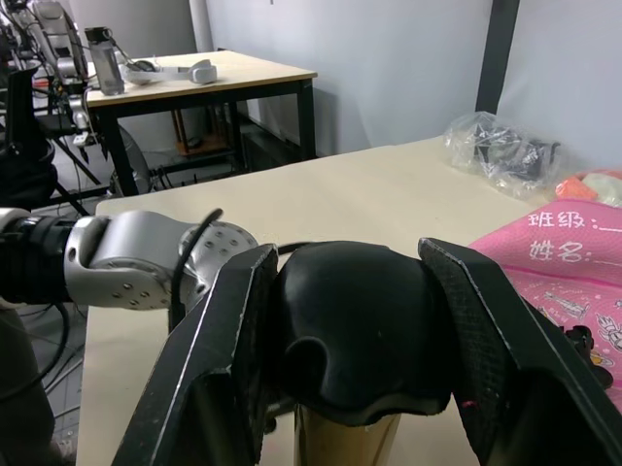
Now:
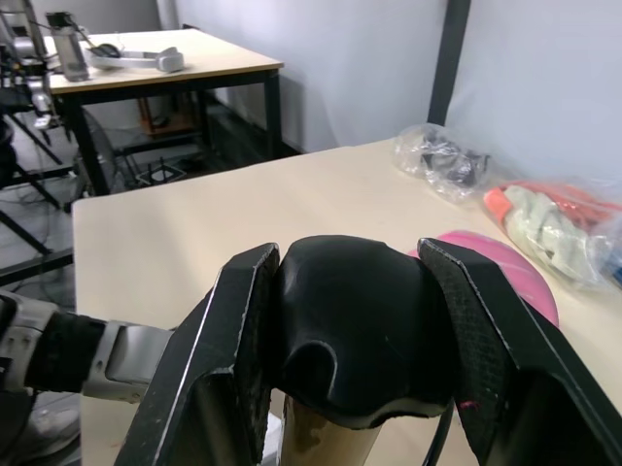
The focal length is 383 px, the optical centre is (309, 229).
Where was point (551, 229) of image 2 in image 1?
out of view
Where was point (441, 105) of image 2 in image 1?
[490, 100]
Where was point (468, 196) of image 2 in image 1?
[535, 189]
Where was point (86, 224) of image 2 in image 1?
hidden
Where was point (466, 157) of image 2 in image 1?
[531, 145]
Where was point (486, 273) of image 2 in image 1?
on the gripper
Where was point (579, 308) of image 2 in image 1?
out of view
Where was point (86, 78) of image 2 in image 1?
[122, 92]
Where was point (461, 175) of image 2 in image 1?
[525, 165]
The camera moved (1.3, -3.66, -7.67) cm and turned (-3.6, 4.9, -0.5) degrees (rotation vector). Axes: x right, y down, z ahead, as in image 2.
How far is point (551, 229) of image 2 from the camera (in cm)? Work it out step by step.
Same point in image 1: out of view, so can't triangulate
Estimated depth ≈ 51.4 cm
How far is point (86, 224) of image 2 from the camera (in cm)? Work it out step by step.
Same point in image 1: hidden, so can't triangulate
Estimated depth ≈ 62.1 cm
